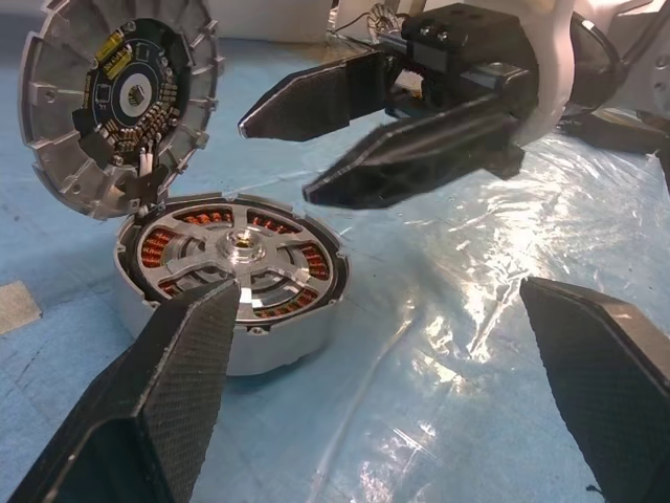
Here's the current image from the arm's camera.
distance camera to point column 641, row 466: 6 cm
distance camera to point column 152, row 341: 7 cm
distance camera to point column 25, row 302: 16 cm
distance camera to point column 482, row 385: 19 cm
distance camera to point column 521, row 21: 15 cm
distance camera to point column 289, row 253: 18 cm
